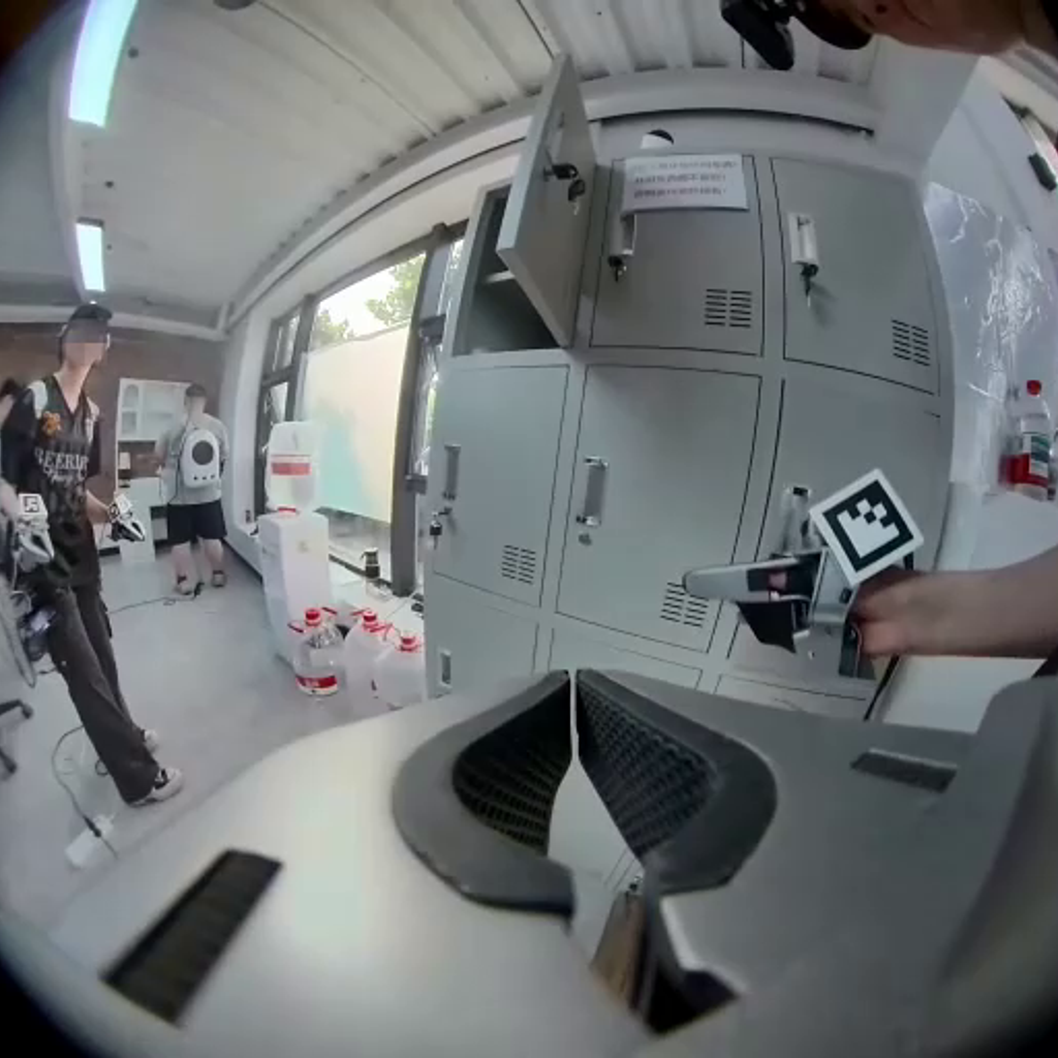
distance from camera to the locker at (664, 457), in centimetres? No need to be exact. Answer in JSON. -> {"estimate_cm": 44}
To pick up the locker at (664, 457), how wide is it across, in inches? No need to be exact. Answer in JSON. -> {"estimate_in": 10}
